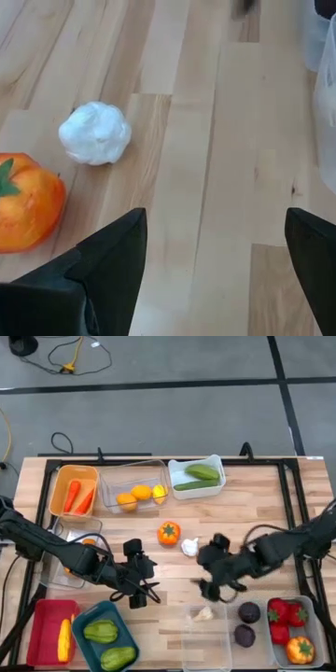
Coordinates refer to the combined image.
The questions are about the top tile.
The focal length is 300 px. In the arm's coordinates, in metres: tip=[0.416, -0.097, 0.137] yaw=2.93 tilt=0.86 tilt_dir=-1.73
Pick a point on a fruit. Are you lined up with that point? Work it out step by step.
Fruit: at (8, 201)
Spot straight below the gripper: (212, 284)
Error right in the image ≈ -0.143 m
Error up in the image ≈ 0.048 m
Image right, in the arm's axes = (cos(yaw), sin(yaw)) = (cos(2.93), sin(2.93)) = (-0.978, 0.210)
Image up, in the arm's axes = (-sin(yaw), cos(yaw)) = (-0.210, -0.978)
Move = error right * image right + error up * image up = -0.143 * (-0.978, 0.210) + 0.048 * (-0.210, -0.978) = (0.130, -0.077) m
Target = tip + move = (0.416, -0.097) + (0.130, -0.077) = (0.546, -0.174) m
Distance to move = sqrt(0.130^2 + (-0.077)^2) = 0.151 m
Lined up (within 0.02 m)? 0.151 >= 0.02, so no
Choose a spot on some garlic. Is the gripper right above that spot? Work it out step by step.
Garlic: at (94, 133)
Spot straight below the gripper: (212, 284)
Error right in the image ≈ -0.095 m
Error up in the image ≈ 0.113 m
Image right, in the arm's axes = (cos(yaw), sin(yaw)) = (cos(2.93), sin(2.93)) = (-0.978, 0.210)
Image up, in the arm's axes = (-sin(yaw), cos(yaw)) = (-0.210, -0.978)
Move = error right * image right + error up * image up = -0.095 * (-0.978, 0.210) + 0.113 * (-0.210, -0.978) = (0.069, -0.130) m
Target = tip + move = (0.416, -0.097) + (0.069, -0.130) = (0.485, -0.227) m
Distance to move = sqrt(0.069^2 + (-0.130)^2) = 0.147 m
Lined up (within 0.02 m)? 0.147 >= 0.02, so no
